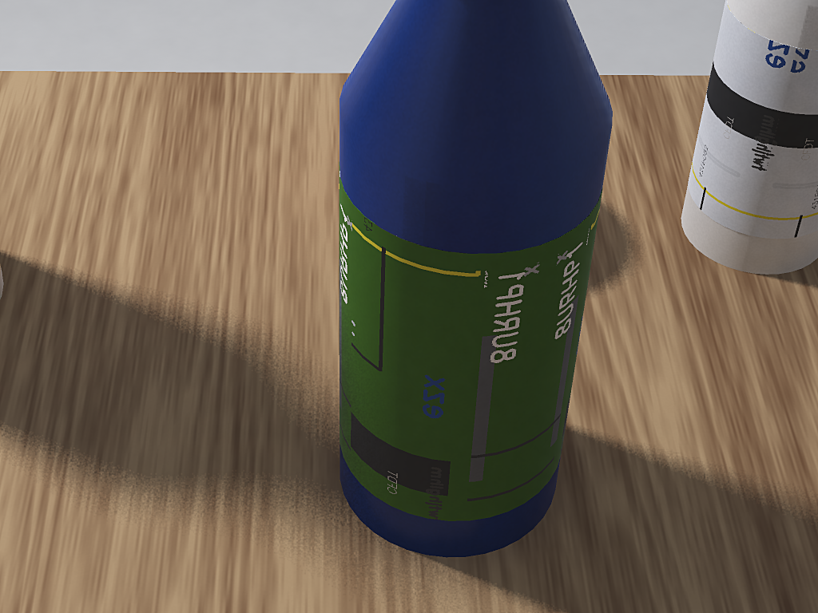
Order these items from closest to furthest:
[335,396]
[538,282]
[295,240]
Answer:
[538,282], [335,396], [295,240]

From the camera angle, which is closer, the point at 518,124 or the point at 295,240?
the point at 518,124

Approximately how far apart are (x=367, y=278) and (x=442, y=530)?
0.079 metres

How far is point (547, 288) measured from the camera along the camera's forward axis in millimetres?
318

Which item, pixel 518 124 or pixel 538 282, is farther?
pixel 538 282

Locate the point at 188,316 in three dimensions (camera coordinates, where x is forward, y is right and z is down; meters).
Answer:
(0.439, -0.068, 0.003)

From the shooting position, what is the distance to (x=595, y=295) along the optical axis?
1.483ft

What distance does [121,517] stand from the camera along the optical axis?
0.381m

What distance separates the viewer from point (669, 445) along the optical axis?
1.332 ft

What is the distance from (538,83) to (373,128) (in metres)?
0.036

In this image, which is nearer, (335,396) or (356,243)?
(356,243)

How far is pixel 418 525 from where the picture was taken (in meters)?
0.368

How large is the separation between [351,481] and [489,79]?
0.133 metres

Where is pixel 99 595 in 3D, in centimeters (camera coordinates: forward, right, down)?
(36.2, -7.8, 7.3)

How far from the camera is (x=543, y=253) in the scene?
0.309 meters

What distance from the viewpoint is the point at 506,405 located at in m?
0.338

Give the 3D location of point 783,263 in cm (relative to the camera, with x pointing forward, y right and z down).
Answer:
(46.0, 12.0, -1.4)

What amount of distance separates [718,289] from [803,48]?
85 millimetres

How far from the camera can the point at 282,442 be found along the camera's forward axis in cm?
40.2

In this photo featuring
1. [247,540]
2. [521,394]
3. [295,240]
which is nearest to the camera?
[521,394]

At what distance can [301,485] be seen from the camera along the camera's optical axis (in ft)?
1.282

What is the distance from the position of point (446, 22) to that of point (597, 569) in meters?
0.158

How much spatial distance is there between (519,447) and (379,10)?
173.6cm
